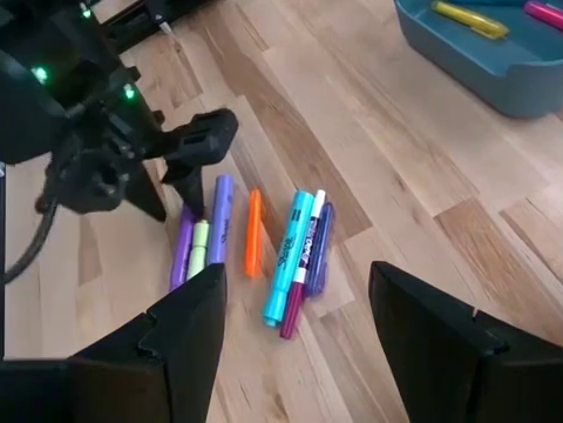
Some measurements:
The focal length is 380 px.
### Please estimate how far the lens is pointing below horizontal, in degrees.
58°

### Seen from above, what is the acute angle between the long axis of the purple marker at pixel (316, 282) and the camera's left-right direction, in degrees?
77°

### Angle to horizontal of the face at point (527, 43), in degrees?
2°

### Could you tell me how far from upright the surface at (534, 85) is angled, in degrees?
13°

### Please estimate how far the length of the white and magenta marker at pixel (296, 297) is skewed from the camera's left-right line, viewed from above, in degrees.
74°

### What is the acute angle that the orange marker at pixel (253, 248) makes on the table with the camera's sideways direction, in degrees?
88°

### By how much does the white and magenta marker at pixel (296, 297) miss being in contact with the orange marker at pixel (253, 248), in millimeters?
37 mm

